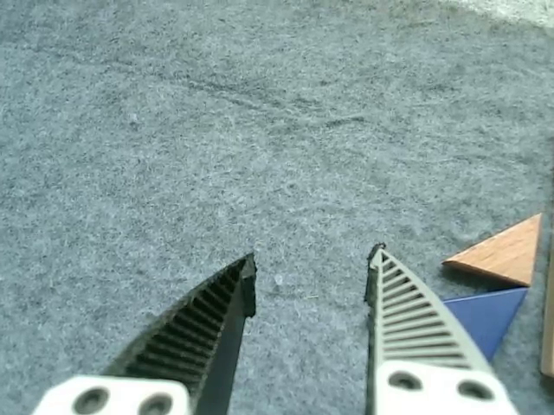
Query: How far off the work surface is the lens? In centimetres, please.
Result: 18.0 cm.
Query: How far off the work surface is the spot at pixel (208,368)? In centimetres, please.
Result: 9.0 cm.
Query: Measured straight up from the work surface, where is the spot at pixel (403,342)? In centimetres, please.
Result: 8.5 cm.
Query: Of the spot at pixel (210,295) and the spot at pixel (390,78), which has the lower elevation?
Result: The spot at pixel (390,78).
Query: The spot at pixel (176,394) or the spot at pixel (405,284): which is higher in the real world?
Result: The spot at pixel (176,394).
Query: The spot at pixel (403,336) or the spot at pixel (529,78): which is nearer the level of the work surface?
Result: The spot at pixel (529,78).
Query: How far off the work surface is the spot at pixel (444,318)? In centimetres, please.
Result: 8.0 cm.
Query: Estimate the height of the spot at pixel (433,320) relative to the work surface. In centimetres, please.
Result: 8.0 cm.
